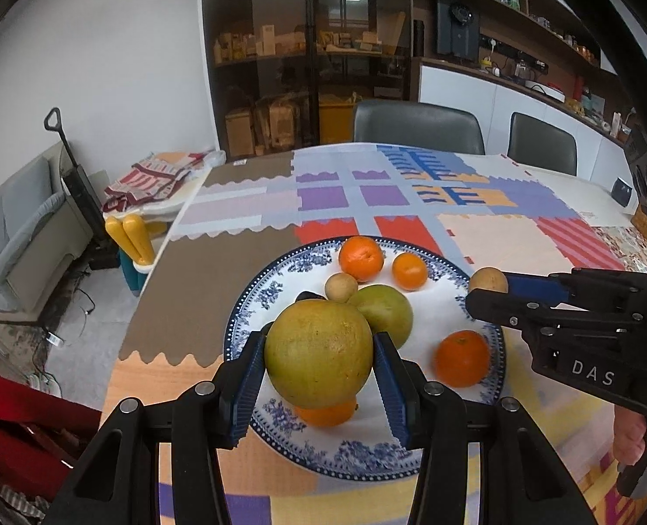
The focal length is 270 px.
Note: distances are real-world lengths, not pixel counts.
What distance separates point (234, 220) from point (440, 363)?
28.5 centimetres

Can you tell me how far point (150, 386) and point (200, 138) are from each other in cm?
145.9

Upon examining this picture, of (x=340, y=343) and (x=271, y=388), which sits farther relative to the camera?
(x=271, y=388)

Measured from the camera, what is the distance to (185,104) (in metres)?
1.12

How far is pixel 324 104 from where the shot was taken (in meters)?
0.98

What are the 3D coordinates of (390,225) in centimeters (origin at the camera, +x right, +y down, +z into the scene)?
(8.1, -4.5, 31.4)

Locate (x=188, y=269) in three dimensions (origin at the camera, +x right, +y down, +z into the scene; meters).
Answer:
(-0.144, 0.007, 0.262)

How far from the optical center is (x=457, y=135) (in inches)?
22.33

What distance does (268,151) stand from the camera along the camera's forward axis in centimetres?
117.3

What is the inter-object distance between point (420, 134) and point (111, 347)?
1.50m

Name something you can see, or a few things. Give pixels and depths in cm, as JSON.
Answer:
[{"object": "yellow-green pear", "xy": [318, 355], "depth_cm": 9.7}]

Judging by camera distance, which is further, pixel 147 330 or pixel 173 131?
pixel 173 131

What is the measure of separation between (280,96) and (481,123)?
913 millimetres

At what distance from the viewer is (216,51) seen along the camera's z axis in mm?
779

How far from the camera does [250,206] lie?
14.03 inches

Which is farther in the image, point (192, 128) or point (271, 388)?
point (192, 128)

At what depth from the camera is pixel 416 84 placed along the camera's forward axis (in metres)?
0.86

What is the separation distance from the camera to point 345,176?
0.42 meters
